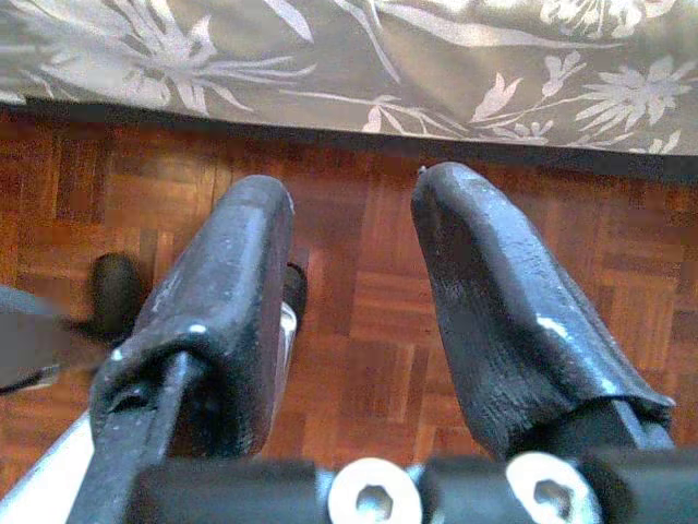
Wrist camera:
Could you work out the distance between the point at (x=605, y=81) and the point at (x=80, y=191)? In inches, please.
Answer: approx. 28.1 inches
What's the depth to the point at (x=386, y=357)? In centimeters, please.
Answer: approx. 71.0 centimeters
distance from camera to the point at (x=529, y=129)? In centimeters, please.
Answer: approx. 44.4 centimeters
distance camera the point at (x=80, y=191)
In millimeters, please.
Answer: approx. 682 millimeters
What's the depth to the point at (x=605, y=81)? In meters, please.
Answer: approx. 0.362 meters
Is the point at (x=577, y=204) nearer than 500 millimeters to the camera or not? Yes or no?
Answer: no
